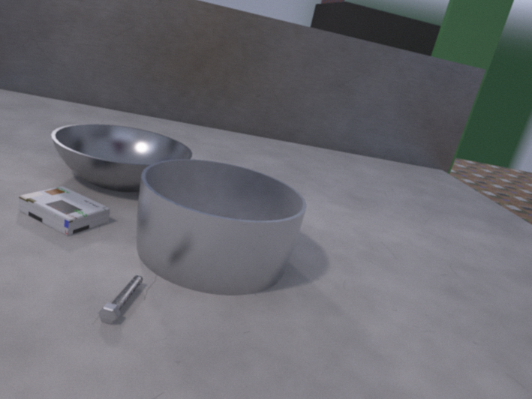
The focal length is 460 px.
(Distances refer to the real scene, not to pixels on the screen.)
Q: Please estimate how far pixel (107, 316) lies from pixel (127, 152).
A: 26.9 cm
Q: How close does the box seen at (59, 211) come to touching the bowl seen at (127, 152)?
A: 2.3 cm
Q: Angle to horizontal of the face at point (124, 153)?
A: 45 deg
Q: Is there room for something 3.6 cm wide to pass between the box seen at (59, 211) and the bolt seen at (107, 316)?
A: yes
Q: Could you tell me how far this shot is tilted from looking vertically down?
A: 71 deg
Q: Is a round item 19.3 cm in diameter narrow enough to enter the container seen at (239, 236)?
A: no
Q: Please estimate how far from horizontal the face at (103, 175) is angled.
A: 57 deg
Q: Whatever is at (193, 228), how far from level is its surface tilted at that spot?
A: 89 deg
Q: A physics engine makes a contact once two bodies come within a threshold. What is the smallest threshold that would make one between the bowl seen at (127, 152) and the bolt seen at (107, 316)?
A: 12.4 cm
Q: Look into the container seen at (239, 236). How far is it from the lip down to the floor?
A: 4.8 cm
